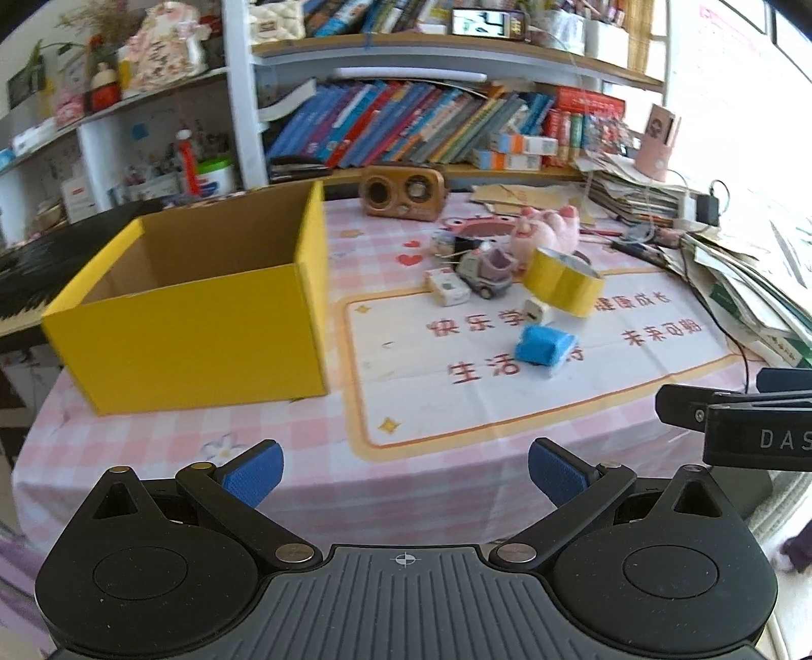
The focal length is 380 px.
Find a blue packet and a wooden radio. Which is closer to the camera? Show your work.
Blue packet: at (546, 351), depth ≈ 31.1 cm
Wooden radio: at (404, 191), depth ≈ 55.4 cm
Comparison: 31.1 < 55.4
Closer to the camera: blue packet
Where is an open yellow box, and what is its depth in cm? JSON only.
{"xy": [203, 325], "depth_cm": 22.8}
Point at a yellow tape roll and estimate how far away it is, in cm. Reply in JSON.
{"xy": [561, 287], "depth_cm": 34.4}
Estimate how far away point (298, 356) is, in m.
0.27
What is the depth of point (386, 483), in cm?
24.7
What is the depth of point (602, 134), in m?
0.69
